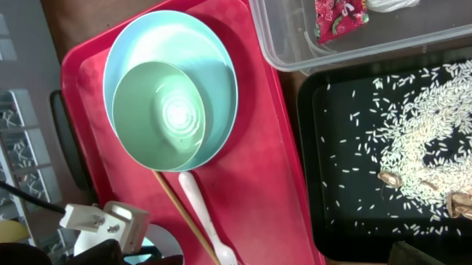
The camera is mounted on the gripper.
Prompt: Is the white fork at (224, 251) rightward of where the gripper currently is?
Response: no

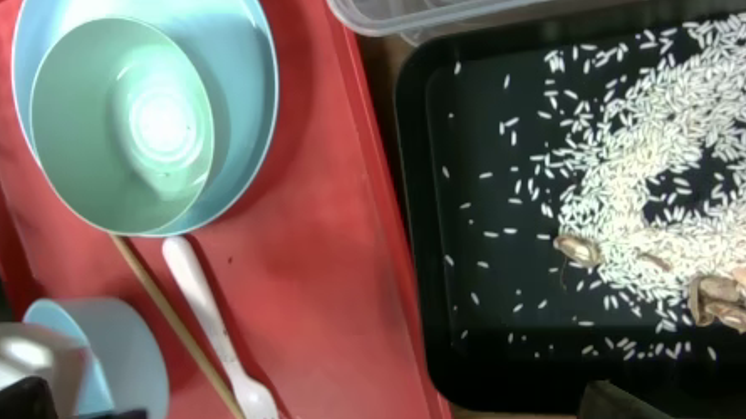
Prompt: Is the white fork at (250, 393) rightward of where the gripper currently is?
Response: no

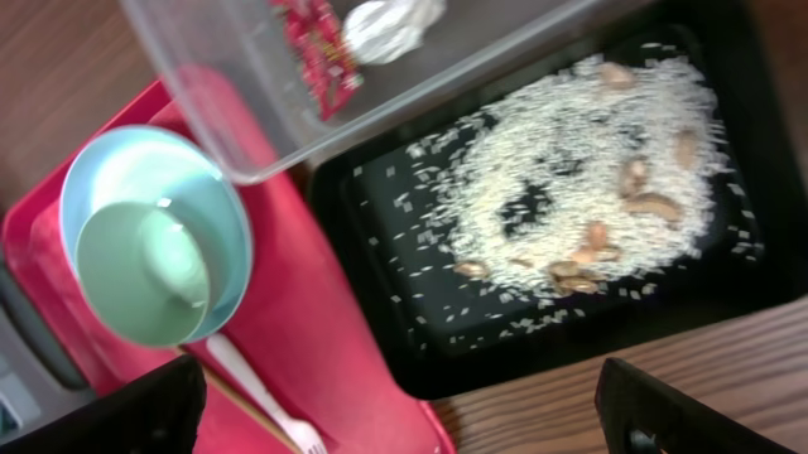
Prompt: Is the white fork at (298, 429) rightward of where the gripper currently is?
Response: no

